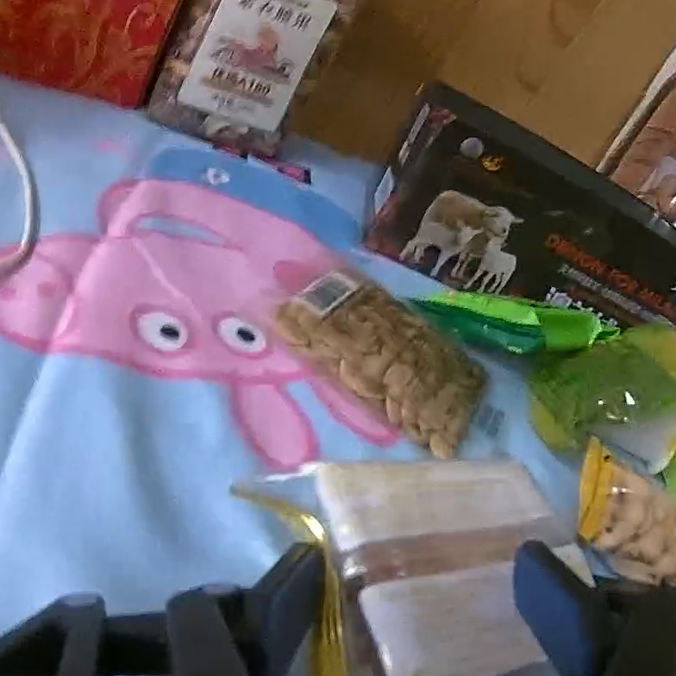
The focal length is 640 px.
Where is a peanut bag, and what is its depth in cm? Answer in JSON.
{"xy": [641, 527], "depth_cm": 22.8}
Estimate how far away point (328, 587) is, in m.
0.14
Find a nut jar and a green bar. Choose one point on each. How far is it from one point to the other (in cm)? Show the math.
Nut jar: at (266, 22), depth: about 29.6 cm
Green bar: at (499, 322), depth: about 27.7 cm
Offset across the image: about 20.9 cm
Depth offset = 29.6 - 27.7 = 1.9 cm
Straight-line distance = sqrt(offset across the image^2 + depth offset^2) = sqrt(20.9^2 + 1.9^2) = 21.0 cm
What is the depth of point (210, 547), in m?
0.15
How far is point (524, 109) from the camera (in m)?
0.51
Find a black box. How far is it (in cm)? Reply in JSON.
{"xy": [543, 240], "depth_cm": 32.7}
